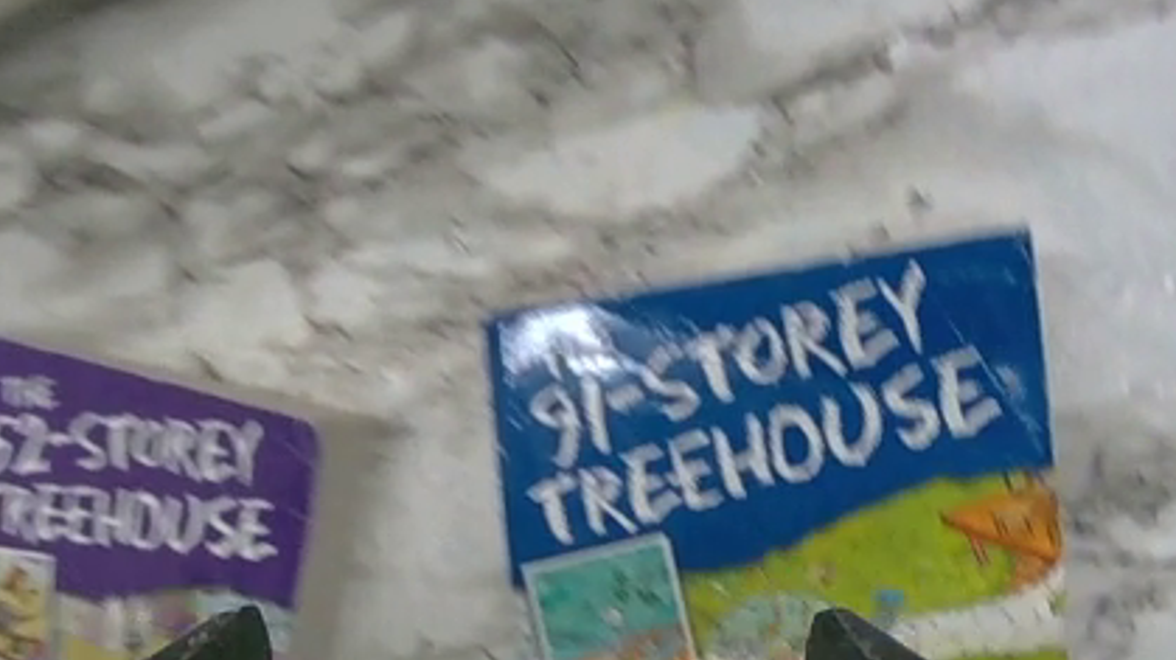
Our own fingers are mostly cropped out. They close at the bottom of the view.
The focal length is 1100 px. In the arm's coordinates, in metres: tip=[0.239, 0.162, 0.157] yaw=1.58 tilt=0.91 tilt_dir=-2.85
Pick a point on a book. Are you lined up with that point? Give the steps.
Book: pixel (739, 459)
Going straight down, the gripper lands at: (722, 575)
Gap right in the image ≈ 0.005 m
Gap up in the image ≈ 0.028 m
Image right, in the arm's axes = (cos(yaw), sin(yaw)) = (cos(1.58), sin(1.58)) = (-0.009, 1.000)
Image up, in the arm's axes = (-sin(yaw), cos(yaw)) = (-1.000, -0.009)
Move = gap right · image right + gap up · image up = 0.005 · (-0.009, 1.000) + 0.028 · (-1.000, -0.009) = (-0.028, 0.005) m
Goal = tip + move = (0.239, 0.162) + (-0.028, 0.005) = (0.211, 0.167) m
Length of the move = √((-0.028)² + 0.005²) = 0.028 m
Lined up (within 0.02 m)? 0.028 ≥ 0.02, so no
